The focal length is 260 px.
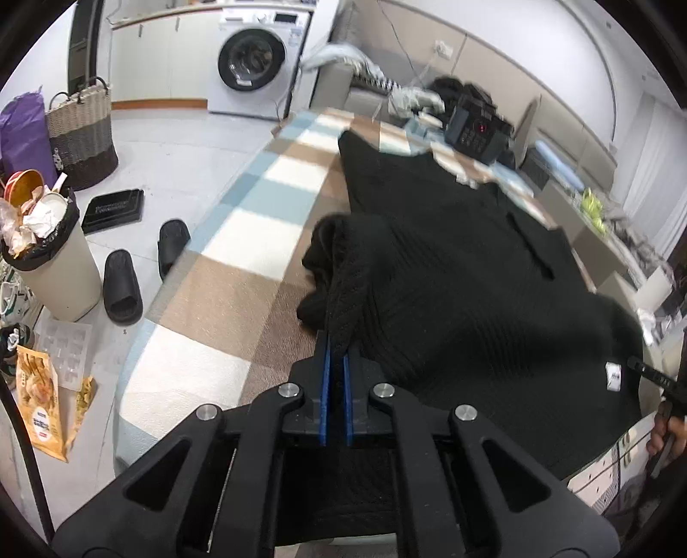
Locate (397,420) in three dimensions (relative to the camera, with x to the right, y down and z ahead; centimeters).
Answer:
(1.8, 4.2, 6.6)

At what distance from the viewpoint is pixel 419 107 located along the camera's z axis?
4.885 feet

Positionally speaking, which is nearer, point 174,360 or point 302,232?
point 174,360

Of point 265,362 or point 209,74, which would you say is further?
point 209,74

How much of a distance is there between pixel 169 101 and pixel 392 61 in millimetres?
2173

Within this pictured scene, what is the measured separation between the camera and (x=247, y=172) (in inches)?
12.48

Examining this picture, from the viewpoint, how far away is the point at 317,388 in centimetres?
8.4

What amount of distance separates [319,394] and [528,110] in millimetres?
3463

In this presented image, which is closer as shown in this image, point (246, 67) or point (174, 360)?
point (174, 360)

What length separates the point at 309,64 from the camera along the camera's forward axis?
4.491ft

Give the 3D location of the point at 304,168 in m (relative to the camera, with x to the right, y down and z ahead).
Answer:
(-0.045, -0.150, 0.356)

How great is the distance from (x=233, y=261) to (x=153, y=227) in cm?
97.4

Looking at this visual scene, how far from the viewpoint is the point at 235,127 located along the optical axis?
1715 mm

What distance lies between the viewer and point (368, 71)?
5.029 feet

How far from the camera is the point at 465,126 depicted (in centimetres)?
98.4

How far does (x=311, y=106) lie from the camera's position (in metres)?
1.556

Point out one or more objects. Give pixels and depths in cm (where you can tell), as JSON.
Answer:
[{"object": "red display", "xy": [481, 129], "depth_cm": 94.5}, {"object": "overfull bin", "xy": [52, 262]}, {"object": "front-loading washing machine", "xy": [253, 60], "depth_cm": 149.4}, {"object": "black flat box", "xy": [114, 210], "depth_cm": 81.9}, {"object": "woven basket", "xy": [82, 137]}, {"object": "orange snack bag", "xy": [43, 408]}]

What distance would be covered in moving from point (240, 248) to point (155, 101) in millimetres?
2844
